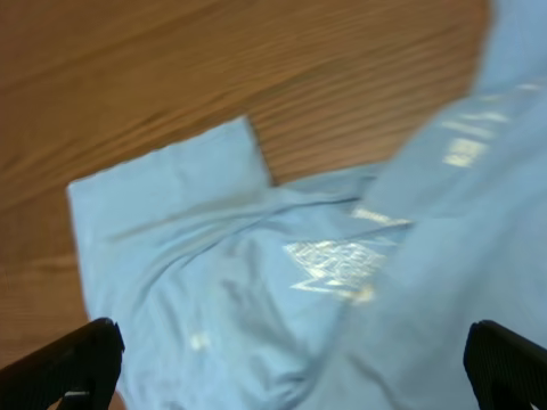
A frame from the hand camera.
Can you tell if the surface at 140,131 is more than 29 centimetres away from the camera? Yes.
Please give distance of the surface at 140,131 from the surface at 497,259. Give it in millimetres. Approximately 325 millimetres.
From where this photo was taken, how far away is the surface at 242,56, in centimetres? Approximately 33.8 centimetres.
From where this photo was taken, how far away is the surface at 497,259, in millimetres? Approximately 244 millimetres.
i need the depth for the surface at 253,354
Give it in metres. Approximately 0.292 metres.
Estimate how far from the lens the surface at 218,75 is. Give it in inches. Approximately 13.5 inches.
